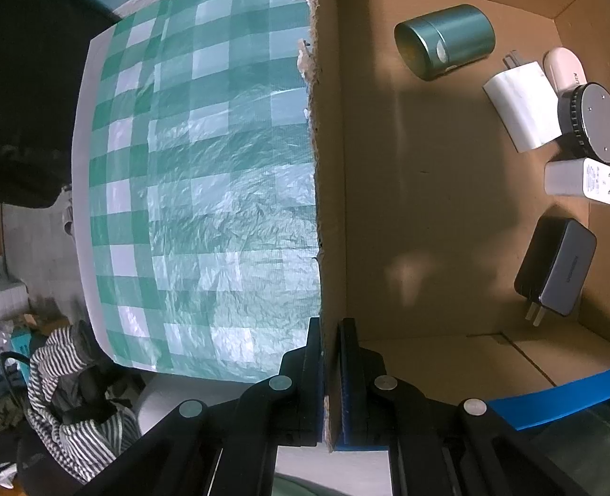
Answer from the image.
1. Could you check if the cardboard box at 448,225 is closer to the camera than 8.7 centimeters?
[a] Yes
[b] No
b
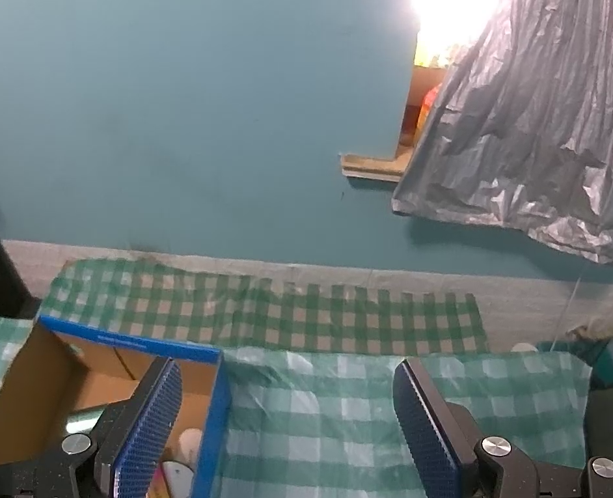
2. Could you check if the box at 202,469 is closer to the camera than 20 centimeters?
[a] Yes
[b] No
b
